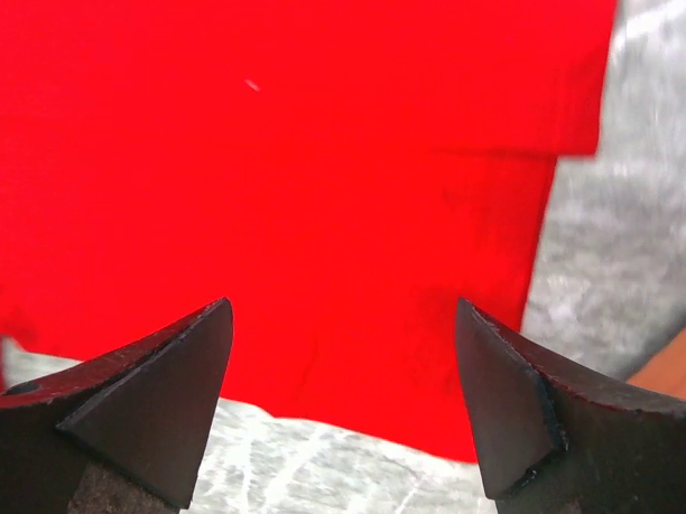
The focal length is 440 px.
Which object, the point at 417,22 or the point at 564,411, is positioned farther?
the point at 417,22

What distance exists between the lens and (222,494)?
1.091ft

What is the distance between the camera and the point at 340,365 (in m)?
0.287

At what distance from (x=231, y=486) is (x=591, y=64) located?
0.359 m

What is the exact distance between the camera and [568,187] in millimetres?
235

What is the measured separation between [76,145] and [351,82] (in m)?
0.190

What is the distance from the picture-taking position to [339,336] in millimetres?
282

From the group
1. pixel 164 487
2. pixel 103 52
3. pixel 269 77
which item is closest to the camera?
pixel 164 487

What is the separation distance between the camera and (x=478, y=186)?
24.5 centimetres

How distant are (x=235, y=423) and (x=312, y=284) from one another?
0.402 feet

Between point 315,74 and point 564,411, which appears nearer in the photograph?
point 564,411

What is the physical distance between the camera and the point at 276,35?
0.825 ft

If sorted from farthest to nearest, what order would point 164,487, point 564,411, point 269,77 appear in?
point 269,77
point 164,487
point 564,411

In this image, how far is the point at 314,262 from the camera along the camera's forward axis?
10.87 inches

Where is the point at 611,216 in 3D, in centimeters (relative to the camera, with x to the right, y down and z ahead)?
(14.6, -2.2, 23.3)

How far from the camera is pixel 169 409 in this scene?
0.334ft

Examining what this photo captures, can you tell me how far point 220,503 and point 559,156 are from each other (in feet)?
1.104

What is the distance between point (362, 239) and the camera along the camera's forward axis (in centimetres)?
26.7

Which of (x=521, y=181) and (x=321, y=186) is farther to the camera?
(x=321, y=186)

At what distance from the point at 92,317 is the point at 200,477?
0.473ft

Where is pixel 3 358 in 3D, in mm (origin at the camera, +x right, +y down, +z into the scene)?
(-269, 81, 354)

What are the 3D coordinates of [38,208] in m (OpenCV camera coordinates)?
(-0.215, -0.034, 0.314)

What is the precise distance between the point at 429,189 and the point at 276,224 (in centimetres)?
9.6
